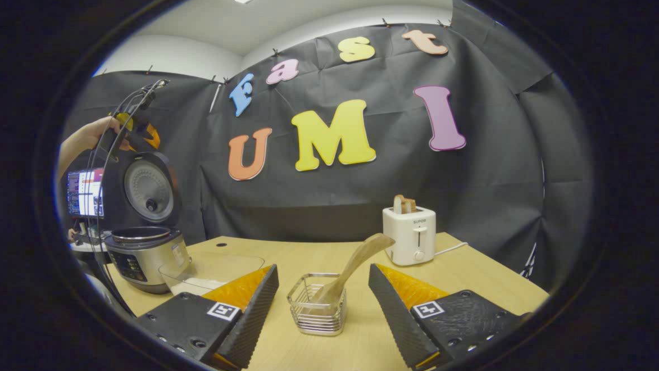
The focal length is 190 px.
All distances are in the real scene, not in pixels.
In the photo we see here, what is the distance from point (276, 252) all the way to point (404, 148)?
67.1 cm

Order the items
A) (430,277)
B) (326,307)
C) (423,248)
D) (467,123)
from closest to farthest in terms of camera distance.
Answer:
(326,307) < (430,277) < (423,248) < (467,123)

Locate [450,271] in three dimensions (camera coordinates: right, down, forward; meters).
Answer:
(0.317, 0.239, 0.349)

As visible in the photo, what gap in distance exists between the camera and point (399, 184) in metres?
0.648

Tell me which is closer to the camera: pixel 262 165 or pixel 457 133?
pixel 457 133

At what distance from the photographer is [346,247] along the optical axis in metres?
0.670

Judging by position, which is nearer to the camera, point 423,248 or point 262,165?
point 423,248

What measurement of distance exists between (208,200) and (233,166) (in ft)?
1.143

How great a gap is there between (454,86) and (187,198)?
1640mm

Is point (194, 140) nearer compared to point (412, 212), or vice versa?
point (412, 212)

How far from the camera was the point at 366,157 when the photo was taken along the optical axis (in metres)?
0.689

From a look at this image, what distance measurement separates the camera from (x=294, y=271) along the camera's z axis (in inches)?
19.06

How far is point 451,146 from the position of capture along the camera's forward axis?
566 millimetres

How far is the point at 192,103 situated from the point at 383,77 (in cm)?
128.9

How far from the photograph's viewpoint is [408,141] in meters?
0.627

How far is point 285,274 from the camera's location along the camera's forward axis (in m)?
0.461

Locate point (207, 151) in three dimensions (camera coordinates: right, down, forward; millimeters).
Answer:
(-841, -289, 1067)

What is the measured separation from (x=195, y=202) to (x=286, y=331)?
1.191 meters

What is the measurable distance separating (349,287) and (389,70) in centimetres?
93.5

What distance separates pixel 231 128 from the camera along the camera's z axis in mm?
1033

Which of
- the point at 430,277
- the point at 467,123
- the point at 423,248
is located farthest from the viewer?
the point at 467,123

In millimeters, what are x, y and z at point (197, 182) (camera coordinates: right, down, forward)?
(-915, -41, 1050)

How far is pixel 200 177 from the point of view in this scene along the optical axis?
1075 millimetres
